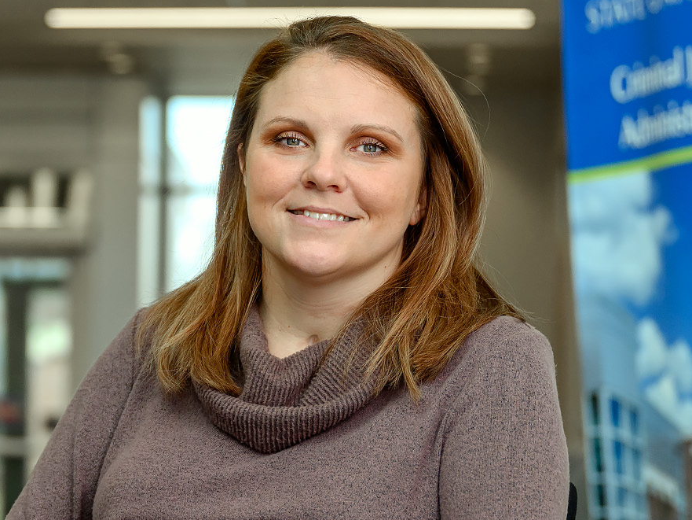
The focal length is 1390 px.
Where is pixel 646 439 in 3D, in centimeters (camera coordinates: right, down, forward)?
(69, 41, 325)

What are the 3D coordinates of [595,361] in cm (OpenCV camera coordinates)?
(59, 24, 334)

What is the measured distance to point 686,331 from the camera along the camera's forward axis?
322cm

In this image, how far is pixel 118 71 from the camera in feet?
35.7

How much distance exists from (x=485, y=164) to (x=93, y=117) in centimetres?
952

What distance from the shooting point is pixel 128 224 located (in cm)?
1087

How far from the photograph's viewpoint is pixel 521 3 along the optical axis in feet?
29.4

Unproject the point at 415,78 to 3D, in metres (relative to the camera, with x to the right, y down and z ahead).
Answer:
(0.08, -0.21, 1.65)

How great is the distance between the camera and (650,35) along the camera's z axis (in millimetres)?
3339

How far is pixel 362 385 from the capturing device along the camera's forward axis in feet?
5.03

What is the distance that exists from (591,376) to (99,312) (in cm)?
790

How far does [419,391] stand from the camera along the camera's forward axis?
5.02 ft

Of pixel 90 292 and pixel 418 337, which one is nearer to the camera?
pixel 418 337

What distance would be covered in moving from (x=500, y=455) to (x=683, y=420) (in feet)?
6.06

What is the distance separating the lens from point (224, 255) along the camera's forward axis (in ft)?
5.95

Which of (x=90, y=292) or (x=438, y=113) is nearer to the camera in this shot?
(x=438, y=113)

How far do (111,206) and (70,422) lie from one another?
928 centimetres

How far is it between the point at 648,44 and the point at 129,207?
7.91 metres

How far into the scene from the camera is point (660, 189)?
3.29 meters

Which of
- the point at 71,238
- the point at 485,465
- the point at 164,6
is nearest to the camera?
the point at 485,465

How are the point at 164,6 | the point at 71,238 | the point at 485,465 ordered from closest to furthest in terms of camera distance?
the point at 485,465
the point at 164,6
the point at 71,238

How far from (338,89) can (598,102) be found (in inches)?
73.7

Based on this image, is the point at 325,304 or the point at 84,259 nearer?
the point at 325,304
